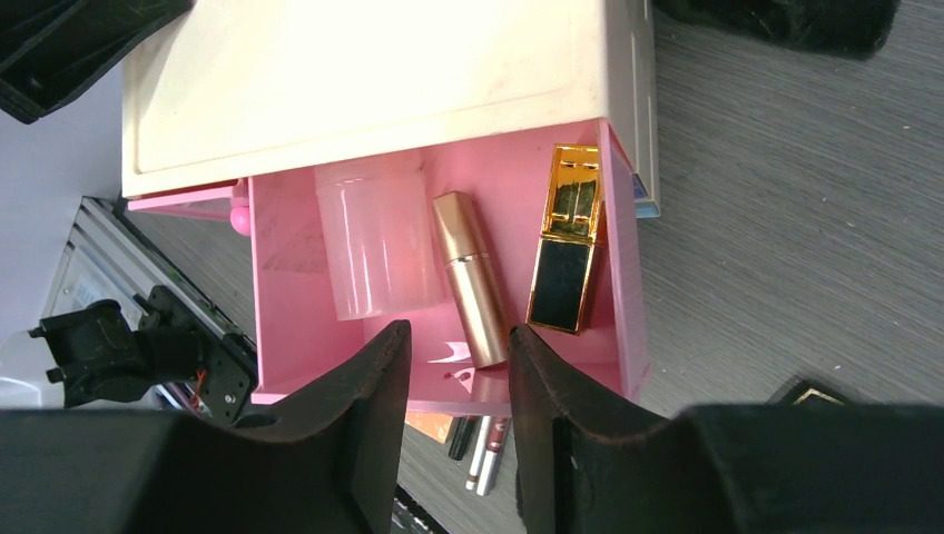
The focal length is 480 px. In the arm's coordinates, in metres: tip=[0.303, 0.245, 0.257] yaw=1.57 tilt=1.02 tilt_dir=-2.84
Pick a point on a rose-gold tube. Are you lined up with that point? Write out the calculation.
Rose-gold tube: at (477, 295)
Where the gripper would land if lowered vertically: (595, 317)
Error right in the picture ~ -0.017 m
Error up in the picture ~ 0.013 m
Picture right, in the arm's axes = (cos(yaw), sin(yaw)) = (cos(1.57), sin(1.57)) = (0.001, 1.000)
Picture up, in the arm's axes = (-sin(yaw), cos(yaw)) = (-1.000, 0.001)
Move = error right * picture right + error up * picture up = -0.017 * (0.001, 1.000) + 0.013 * (-1.000, 0.001) = (-0.013, -0.017) m
Goal = tip + move = (0.303, 0.245) + (-0.013, -0.017) = (0.290, 0.228) m
Length of the move = sqrt((-0.013)**2 + (-0.017)**2) = 0.021 m
Lined up (within 0.02 m)? 0.021 >= 0.02, so no
